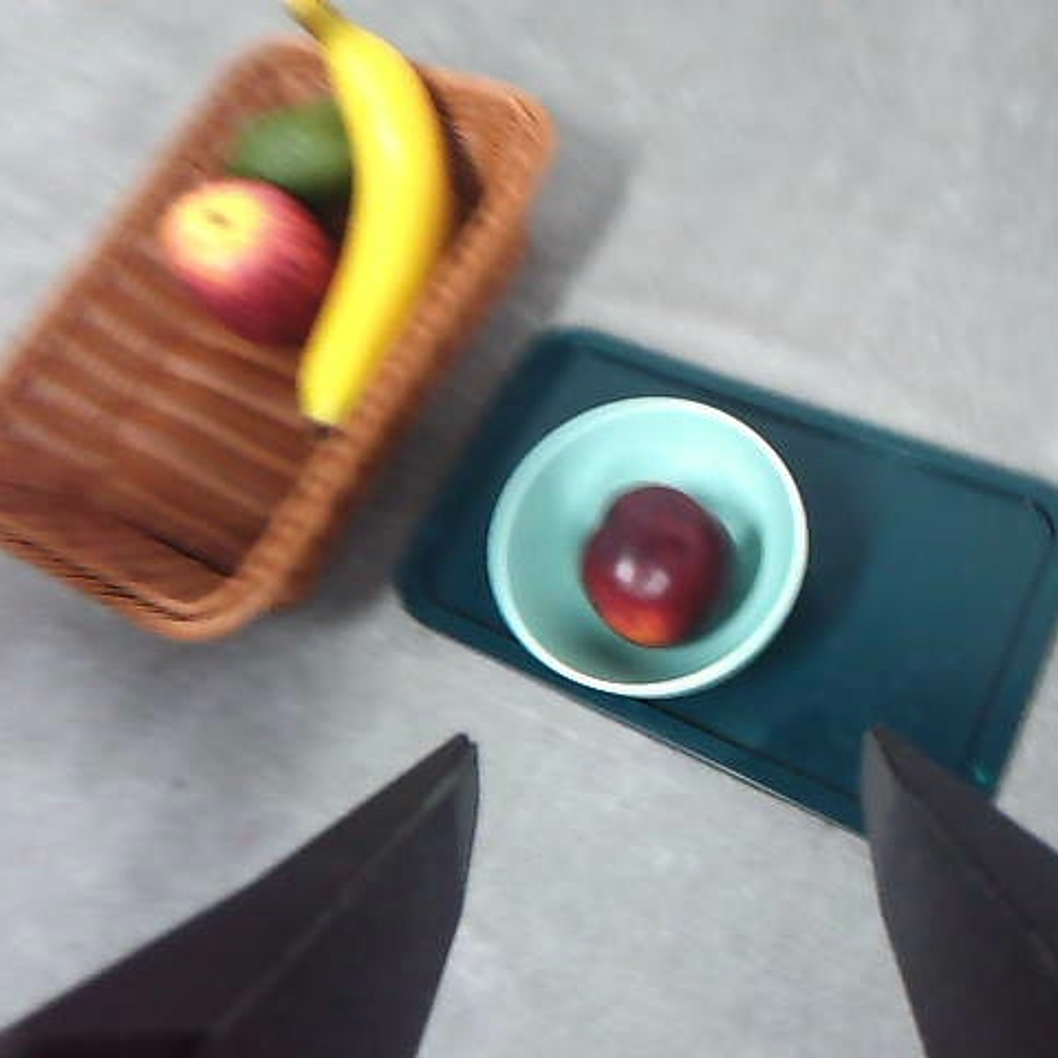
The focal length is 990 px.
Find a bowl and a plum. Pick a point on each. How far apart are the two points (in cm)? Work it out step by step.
Bowl: at (534, 578), depth ≈ 39.6 cm
Plum: at (655, 563), depth ≈ 37.1 cm
Difference across the image ≈ 4.9 cm
Depth difference = 39.6 - 37.1 = 2.5 cm
Distance = √(difference across the image² + depth difference²) = √(4.9² + 2.5²) = 5.5 cm
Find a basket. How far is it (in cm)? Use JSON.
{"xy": [142, 474], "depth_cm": 48.9}
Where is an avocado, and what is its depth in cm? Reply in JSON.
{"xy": [296, 153], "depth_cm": 48.7}
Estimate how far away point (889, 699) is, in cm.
39.0
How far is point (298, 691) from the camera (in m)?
0.439
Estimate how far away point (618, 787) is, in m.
0.399
